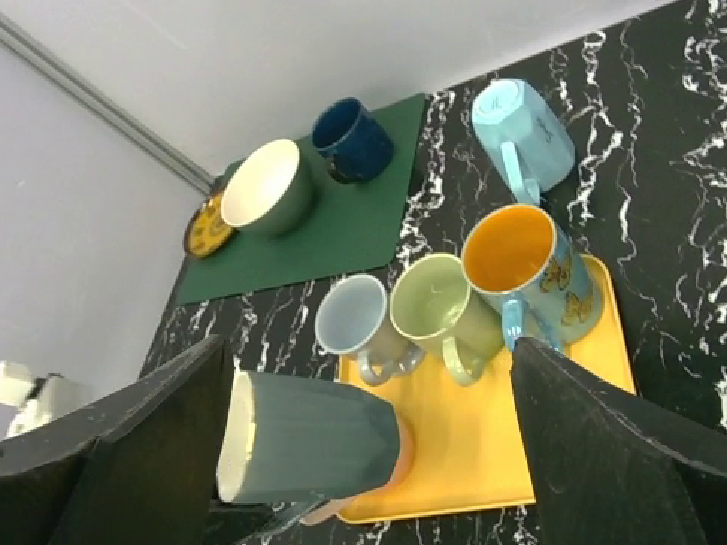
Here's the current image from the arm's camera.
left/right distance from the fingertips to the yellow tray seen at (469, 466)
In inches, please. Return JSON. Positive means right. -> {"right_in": 3.3}
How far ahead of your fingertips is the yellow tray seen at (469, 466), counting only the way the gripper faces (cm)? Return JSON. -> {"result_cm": 12.5}
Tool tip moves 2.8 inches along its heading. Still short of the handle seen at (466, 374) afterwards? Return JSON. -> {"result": true}
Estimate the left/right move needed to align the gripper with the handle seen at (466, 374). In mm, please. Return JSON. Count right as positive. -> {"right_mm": 78}
